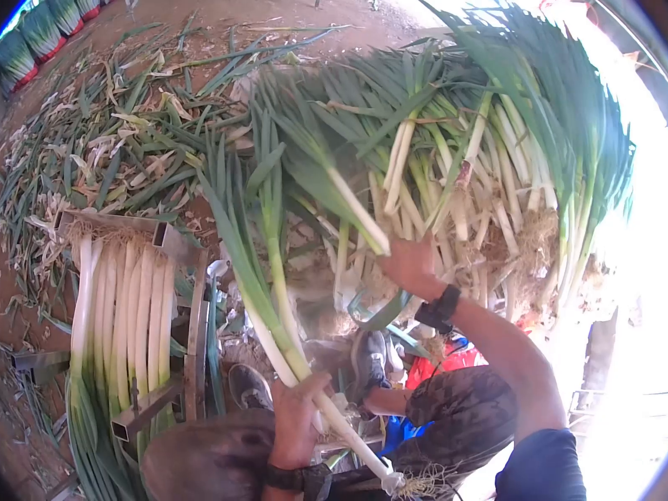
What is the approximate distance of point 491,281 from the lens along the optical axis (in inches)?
22.73

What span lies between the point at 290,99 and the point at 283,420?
907mm

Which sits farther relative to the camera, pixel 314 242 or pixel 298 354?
pixel 314 242

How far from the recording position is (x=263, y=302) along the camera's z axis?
391 mm

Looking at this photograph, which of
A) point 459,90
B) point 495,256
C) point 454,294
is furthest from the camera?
point 459,90

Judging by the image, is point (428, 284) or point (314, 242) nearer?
point (428, 284)

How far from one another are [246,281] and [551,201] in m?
0.607

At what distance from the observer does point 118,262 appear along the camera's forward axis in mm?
405

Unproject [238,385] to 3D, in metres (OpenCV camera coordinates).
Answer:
(-0.250, 0.356, 0.577)

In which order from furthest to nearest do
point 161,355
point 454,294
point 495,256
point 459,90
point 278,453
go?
point 459,90, point 495,256, point 161,355, point 454,294, point 278,453

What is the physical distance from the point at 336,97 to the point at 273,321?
74.4cm

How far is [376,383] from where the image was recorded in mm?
606

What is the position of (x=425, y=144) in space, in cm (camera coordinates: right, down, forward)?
(22.8, -26.3, 57.0)

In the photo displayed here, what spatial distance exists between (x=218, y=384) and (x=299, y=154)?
2.231 feet

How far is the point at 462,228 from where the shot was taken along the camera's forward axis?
47.2cm

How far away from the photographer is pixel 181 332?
585mm

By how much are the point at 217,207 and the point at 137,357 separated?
362 mm

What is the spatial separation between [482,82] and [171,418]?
1.132 meters

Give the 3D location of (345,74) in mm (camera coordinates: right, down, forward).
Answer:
(48, -656, 795)

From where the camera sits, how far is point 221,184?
58.1 centimetres

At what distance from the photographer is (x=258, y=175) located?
557 mm

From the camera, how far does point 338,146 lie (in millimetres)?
704

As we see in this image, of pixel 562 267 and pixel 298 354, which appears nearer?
pixel 298 354
